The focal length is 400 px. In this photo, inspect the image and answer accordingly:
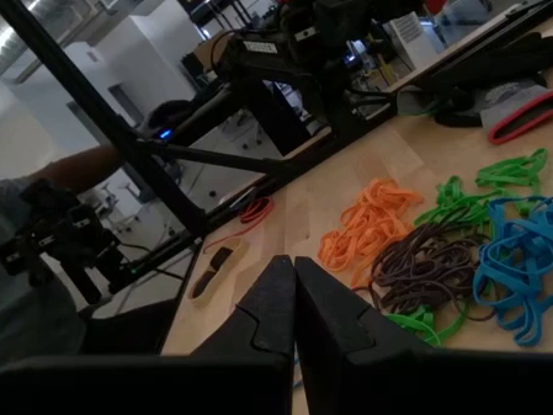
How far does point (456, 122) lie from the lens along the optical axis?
53.9cm

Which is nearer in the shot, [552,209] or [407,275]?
[552,209]

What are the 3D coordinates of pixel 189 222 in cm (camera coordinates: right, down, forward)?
(-18.5, 3.1, 83.1)

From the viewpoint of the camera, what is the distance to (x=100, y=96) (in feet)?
2.395

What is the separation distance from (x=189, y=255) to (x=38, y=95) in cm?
427.9

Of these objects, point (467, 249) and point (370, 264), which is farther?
point (370, 264)

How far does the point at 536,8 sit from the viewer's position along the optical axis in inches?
25.71

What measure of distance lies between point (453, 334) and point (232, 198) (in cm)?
62.2

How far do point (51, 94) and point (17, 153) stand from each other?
2.440 ft

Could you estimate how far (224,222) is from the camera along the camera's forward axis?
820mm

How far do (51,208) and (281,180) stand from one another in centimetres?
42.6

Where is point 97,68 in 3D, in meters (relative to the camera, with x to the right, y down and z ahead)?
(-1.956, -1.521, 4.225)

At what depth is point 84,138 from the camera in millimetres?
4366

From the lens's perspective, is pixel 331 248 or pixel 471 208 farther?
pixel 331 248

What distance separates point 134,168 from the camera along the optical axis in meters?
0.774

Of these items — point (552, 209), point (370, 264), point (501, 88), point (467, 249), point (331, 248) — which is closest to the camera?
point (552, 209)

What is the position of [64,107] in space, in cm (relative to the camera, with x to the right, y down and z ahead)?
(-238.2, -112.0, 432.4)

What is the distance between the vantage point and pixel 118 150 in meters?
0.756

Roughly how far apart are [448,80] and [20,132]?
4685 mm

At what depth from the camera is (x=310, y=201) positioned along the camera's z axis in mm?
642

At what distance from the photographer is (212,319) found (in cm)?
52.7

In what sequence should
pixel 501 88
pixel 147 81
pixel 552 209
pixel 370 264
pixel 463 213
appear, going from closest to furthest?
pixel 552 209 < pixel 463 213 < pixel 370 264 < pixel 501 88 < pixel 147 81

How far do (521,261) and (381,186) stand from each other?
0.686 ft
